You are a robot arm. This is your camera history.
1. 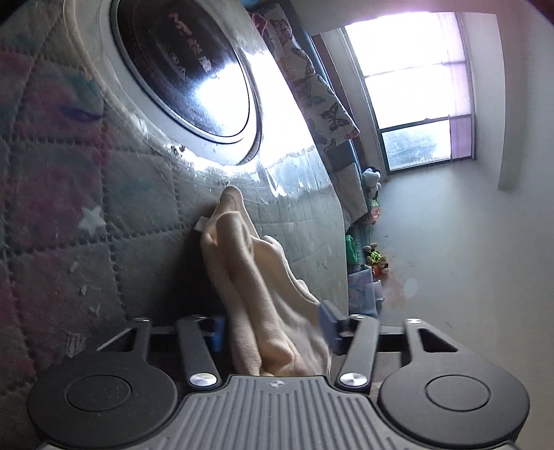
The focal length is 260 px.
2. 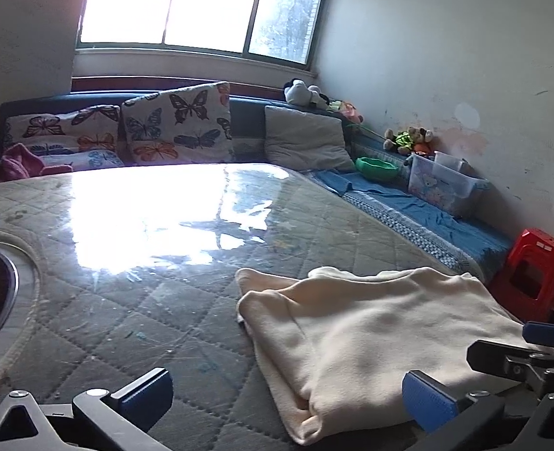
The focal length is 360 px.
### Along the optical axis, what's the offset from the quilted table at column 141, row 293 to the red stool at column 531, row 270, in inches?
approx. 46.4 inches

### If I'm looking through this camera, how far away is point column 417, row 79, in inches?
approx. 88.0 inches

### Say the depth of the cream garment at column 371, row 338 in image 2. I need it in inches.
approx. 8.7 inches

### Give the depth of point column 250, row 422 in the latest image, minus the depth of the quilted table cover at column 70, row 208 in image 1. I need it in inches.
3.3 inches

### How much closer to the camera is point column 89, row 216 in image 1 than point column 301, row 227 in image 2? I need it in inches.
14.3 inches

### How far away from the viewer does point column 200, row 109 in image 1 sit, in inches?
approx. 8.5 inches

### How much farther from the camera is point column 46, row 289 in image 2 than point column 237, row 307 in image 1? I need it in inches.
4.4 inches

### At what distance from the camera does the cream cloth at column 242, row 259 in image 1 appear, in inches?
approx. 6.0 inches

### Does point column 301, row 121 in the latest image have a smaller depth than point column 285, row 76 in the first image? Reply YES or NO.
NO

